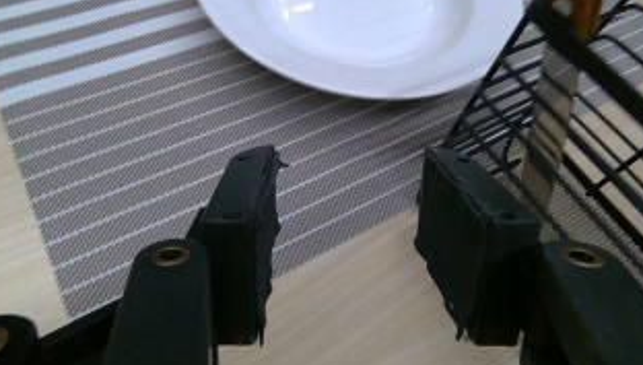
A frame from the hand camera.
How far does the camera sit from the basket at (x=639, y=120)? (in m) Somewhere near 0.117 m.
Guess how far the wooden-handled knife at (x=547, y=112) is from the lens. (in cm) Roughly 15.5 cm.
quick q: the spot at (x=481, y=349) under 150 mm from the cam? no
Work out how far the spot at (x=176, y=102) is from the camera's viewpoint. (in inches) Somewhere near 10.0 in.
